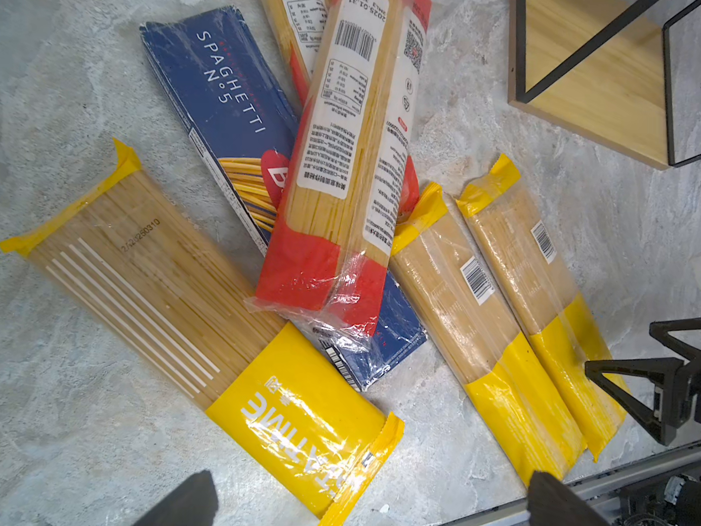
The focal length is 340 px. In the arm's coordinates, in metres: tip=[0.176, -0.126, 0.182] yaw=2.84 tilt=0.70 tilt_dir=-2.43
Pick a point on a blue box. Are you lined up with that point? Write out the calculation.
Blue box: at (222, 92)
Where the gripper would land if lowered straight down: (287, 392)
Error right in the image ≈ -0.047 m
Error up in the image ≈ 0.185 m
Image right, in the arm's axes = (cos(yaw), sin(yaw)) = (cos(2.84), sin(2.84)) = (-0.955, 0.297)
Image up, in the arm's axes = (-sin(yaw), cos(yaw)) = (-0.297, -0.955)
Move = error right × image right + error up × image up = -0.047 × (-0.955, 0.297) + 0.185 × (-0.297, -0.955) = (-0.010, -0.191) m
Goal = tip + move = (0.176, -0.126) + (-0.010, -0.191) = (0.166, -0.317) m
Distance to move = √((-0.010)² + (-0.191)²) = 0.191 m
Lined up (within 0.02 m)? 0.191 ≥ 0.02, so no
